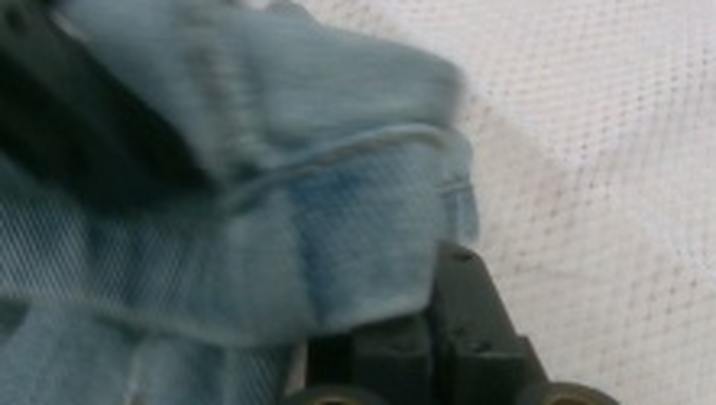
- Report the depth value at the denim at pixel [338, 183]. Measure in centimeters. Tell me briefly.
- Its depth is about 9.4 cm.
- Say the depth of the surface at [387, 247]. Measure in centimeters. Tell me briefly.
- Roughly 9.3 cm from the viewpoint.
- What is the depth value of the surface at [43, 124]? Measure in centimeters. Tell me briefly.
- 9.3 cm.
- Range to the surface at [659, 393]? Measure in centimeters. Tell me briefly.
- About 22.0 cm.
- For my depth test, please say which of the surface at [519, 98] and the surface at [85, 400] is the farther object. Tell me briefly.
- That's the surface at [519, 98].
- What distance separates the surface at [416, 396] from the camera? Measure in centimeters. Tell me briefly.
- About 7.8 cm from the camera.
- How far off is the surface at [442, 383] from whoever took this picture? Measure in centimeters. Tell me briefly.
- About 8.1 cm.
